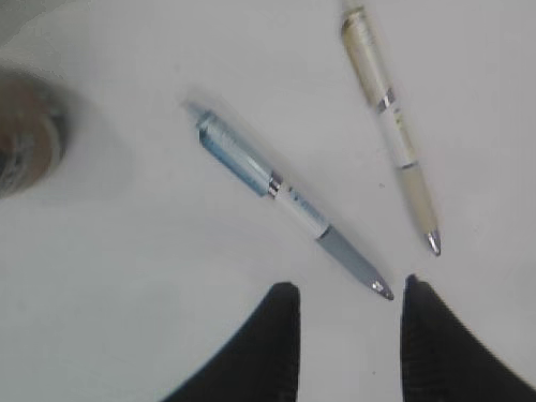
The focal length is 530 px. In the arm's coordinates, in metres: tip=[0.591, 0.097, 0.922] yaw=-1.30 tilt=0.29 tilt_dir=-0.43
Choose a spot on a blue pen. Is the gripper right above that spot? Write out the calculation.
Blue pen: at (288, 201)
Going straight down, the gripper lands at: (291, 199)
Gap right in the picture: about -0.001 m
Gap up in the picture: about -0.001 m
Picture right, in the arm's axes = (cos(yaw), sin(yaw)) = (cos(-1.30), sin(-1.30)) = (0.267, -0.964)
Picture up, in the arm's axes = (-sin(yaw), cos(yaw)) = (0.964, 0.267)
Move = gap right * picture right + gap up * picture up = -0.001 * (0.267, -0.964) + (-0.001) * (0.964, 0.267) = (-0.001, 0.001) m
Target = tip + move = (0.591, 0.097) + (-0.001, 0.001) = (0.590, 0.098) m
Length of the move = sqrt((-0.001)^2 + 0.001^2) = 0.001 m
Lined up (within 0.02 m)? 0.001 < 0.02, so yes
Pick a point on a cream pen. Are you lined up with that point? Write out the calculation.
Cream pen: at (388, 120)
Going straight down, the gripper lands at: (291, 199)
Gap right in the picture: about 0.050 m
Gap up in the picture: about 0.040 m
Picture right, in the arm's axes = (cos(yaw), sin(yaw)) = (cos(-1.30), sin(-1.30)) = (0.267, -0.964)
Picture up, in the arm's axes = (-sin(yaw), cos(yaw)) = (0.964, 0.267)
Move = gap right * picture right + gap up * picture up = 0.050 * (0.267, -0.964) + 0.040 * (0.964, 0.267) = (0.052, -0.038) m
Target = tip + move = (0.591, 0.097) + (0.052, -0.038) = (0.643, 0.059) m
Length of the move = sqrt(0.052^2 + (-0.038)^2) = 0.064 m
Lined up (within 0.02 m)? 0.064 >= 0.02, so no
